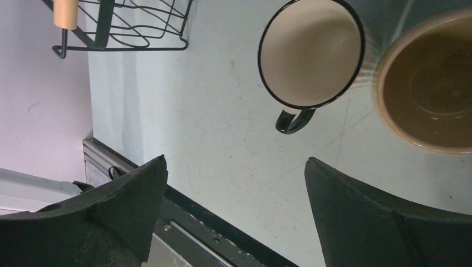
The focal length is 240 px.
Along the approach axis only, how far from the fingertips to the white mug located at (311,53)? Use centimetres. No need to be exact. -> 16 cm.
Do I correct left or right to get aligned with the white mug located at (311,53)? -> Right.
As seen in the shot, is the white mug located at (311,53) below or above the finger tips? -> Above.
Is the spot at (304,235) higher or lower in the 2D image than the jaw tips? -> Lower.
